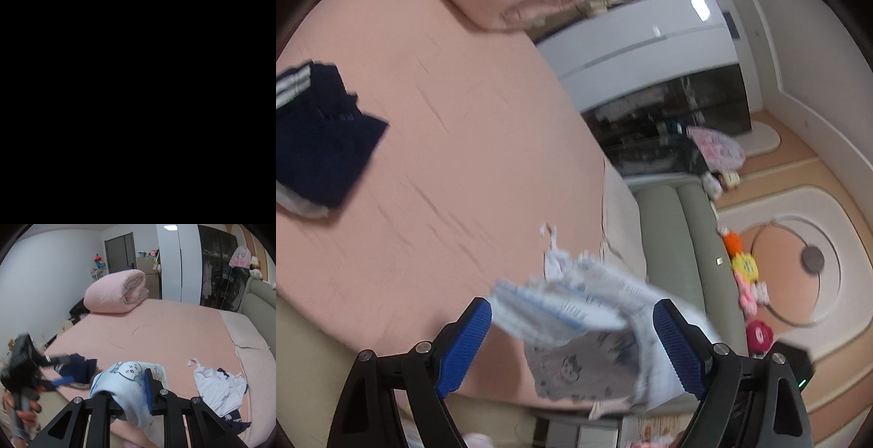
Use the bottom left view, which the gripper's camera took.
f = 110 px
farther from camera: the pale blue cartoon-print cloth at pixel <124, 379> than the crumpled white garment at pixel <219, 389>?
nope

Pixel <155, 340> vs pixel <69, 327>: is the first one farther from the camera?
nope

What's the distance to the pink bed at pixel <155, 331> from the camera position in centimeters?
Depth: 75.3 cm.

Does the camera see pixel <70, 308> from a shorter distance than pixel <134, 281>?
nope

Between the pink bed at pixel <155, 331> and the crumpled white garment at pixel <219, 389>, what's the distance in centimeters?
Straight line: 56.8 cm.

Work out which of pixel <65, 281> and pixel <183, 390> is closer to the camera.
Pixel <183, 390> is nearer the lens.

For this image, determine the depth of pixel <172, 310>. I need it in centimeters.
Roughly 102.3 cm from the viewpoint.

